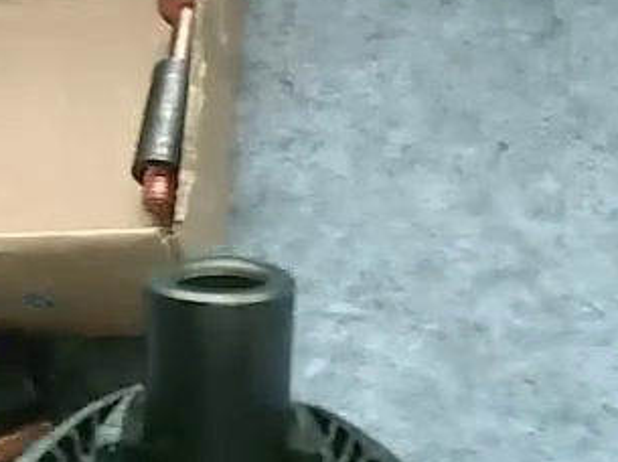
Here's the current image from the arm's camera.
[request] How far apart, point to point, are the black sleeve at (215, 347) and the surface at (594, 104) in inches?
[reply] 6.8 inches
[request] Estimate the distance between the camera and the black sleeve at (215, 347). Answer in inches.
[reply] 4.0 inches
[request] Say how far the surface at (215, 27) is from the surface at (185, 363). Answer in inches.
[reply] 5.9 inches
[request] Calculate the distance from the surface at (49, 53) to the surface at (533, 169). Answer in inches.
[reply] 6.0 inches
